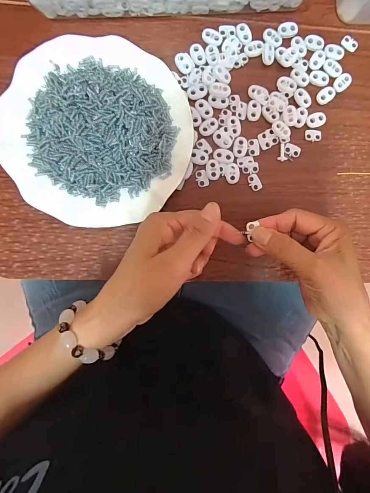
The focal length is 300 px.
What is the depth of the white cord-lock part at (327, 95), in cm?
33.8
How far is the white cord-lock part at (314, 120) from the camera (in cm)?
34.0
